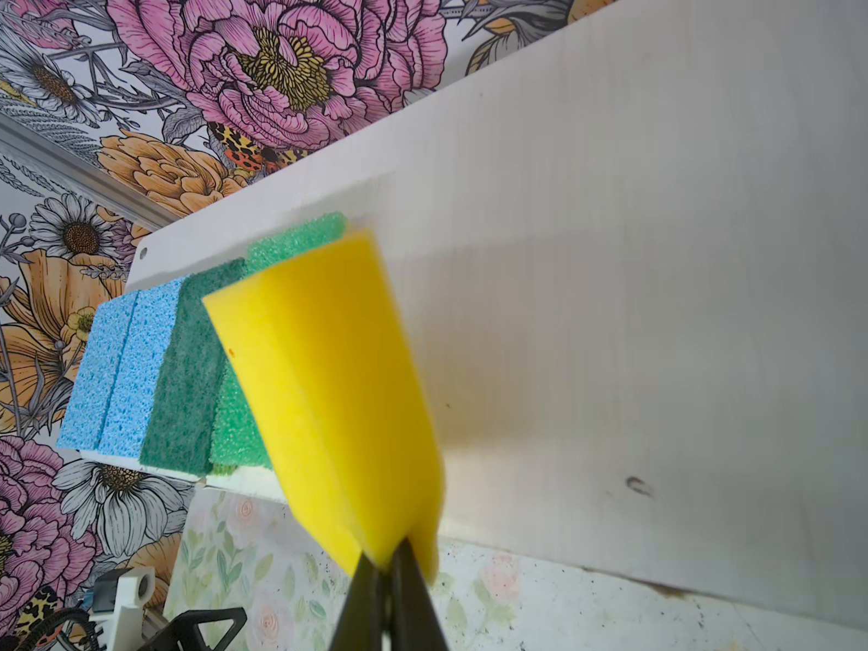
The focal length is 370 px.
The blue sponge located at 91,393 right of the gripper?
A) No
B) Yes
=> A
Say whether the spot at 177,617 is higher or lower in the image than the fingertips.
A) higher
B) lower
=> B
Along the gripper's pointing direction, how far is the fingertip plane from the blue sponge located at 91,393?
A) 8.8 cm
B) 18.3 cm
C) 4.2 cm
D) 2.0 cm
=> B
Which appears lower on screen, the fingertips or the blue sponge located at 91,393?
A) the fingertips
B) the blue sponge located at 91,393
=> A
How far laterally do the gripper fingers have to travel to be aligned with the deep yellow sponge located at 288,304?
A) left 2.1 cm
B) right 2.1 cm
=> A
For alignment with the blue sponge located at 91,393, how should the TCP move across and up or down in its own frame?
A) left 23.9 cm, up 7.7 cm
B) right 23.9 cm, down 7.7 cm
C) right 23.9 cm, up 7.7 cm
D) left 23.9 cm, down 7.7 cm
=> D
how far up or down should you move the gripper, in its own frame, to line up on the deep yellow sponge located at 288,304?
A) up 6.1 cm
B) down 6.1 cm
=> A
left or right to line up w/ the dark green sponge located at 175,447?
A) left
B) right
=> A
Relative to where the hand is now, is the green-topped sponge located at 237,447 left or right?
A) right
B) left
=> B
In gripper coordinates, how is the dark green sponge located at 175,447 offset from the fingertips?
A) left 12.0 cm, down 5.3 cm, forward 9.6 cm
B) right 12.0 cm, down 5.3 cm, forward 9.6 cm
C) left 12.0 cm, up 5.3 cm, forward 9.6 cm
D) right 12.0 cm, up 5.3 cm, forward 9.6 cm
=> A
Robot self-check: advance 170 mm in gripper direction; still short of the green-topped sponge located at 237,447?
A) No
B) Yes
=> A
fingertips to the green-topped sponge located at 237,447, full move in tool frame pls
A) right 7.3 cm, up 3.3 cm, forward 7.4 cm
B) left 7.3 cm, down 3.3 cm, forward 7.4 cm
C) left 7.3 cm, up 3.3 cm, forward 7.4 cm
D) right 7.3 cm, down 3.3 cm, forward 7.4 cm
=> B
